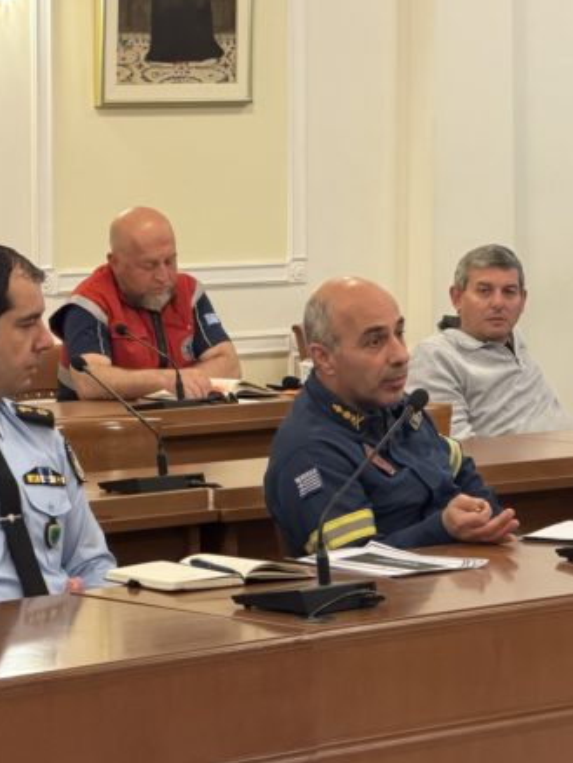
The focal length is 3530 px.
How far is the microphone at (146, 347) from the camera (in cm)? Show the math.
Edges: (113, 362), (187, 362)
True size across the view ≈ 18.0 cm
Size in pixels = 187 - 113 = 74 px
Depth = focal length * true size / size in pixels = 3530 * 18.0 / 74 = 858.6 cm
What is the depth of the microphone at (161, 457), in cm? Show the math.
Edges: (72, 358), (192, 487)
True size across the view ≈ 35.4 cm
Size in pixels = sqrt((192 - 72)^2 + (487 - 358)^2) = 176 px
Depth = focal length * true size / size in pixels = 3530 * 35.4 / 176 = 710.0 cm
